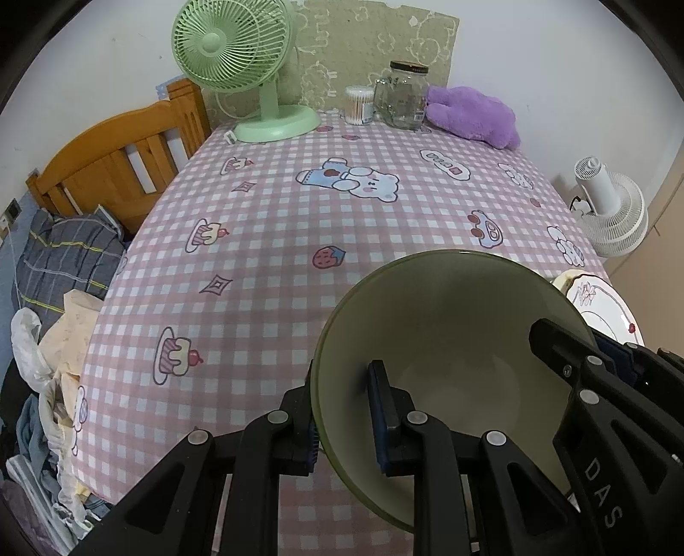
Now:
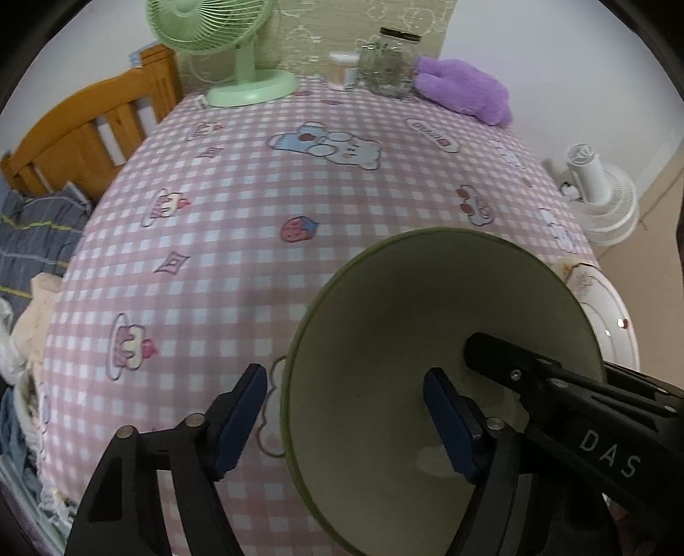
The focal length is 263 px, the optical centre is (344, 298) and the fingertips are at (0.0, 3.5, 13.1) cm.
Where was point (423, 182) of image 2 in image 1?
[437, 211]
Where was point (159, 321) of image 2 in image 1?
[204, 334]
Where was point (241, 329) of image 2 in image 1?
[281, 342]
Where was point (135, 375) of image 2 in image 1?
[181, 380]
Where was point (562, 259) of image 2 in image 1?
[567, 273]
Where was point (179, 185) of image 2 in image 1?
[217, 216]
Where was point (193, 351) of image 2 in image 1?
[236, 360]
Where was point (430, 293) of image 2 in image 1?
[436, 305]
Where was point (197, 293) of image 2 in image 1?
[240, 311]
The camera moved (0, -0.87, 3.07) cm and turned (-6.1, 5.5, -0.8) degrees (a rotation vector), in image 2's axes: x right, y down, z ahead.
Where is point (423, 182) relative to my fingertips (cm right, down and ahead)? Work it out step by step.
In image 1: (437, 211)
Lens distortion: too large to triangulate
Depth by eye ≈ 25.8 cm
Right of the camera ≈ 8.6 cm
Down from the camera ≈ -12.7 cm
Offset = (right, down, depth) - fingertips = (8.6, -12.7, 25.8) - (0.0, 3.5, 13.1) = (8.6, -16.2, 12.7) cm
Is that point where the fingertips would close? no
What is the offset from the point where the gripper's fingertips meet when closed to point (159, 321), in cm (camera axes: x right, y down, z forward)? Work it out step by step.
In image 1: (204, 334)
Lens distortion: significant, but it mostly cancels in the depth
Corrected for the turn = (204, 334) rotated by (6.1, -5.5, 0.8) degrees = (171, 305)
Shift in y = 305 - 321 = -16 px
Pixels from centre = 305 - 298 = 7 px
Depth = (focal length × move down - pixels from centre × move ahead) / shift = (263 × (-0.87) - 7 × 3.07) / (-16) = (-228.81 - 21.49) / (-16) = -250.3 / (-16) = 15.6 cm
Right of the camera ≈ -13.5 cm
Down from the camera ≈ 1.6 cm
Offset = (right, down, depth) - fingertips = (-13.5, 1.6, 15.6) - (0.0, 3.5, 13.1) = (-13.5, -1.9, 2.5) cm
Is that point where the fingertips would close? no
